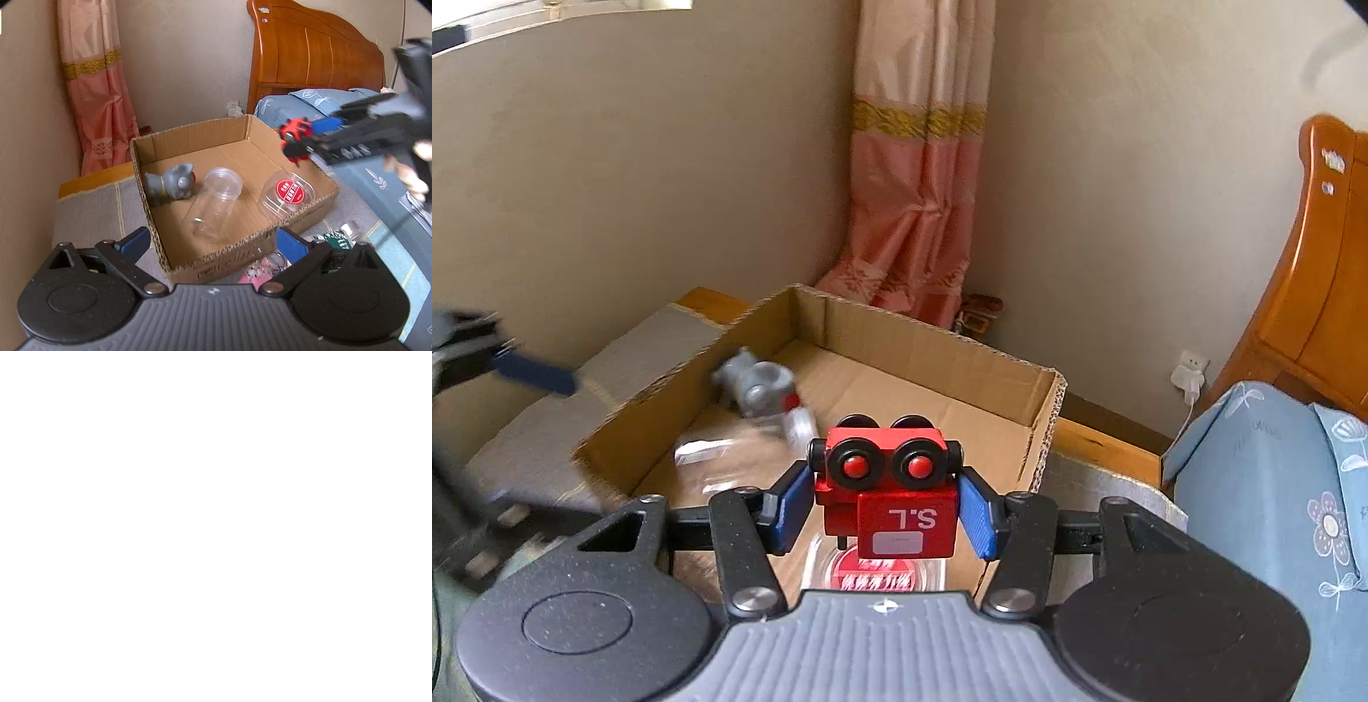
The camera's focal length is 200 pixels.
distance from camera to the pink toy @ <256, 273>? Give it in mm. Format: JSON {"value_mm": 215}
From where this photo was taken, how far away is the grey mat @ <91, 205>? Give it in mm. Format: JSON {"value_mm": 301}
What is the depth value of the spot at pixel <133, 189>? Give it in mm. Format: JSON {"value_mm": 335}
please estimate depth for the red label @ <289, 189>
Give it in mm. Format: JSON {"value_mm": 272}
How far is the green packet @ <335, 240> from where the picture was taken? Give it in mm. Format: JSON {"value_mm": 227}
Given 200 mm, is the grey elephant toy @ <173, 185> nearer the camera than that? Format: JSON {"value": false}
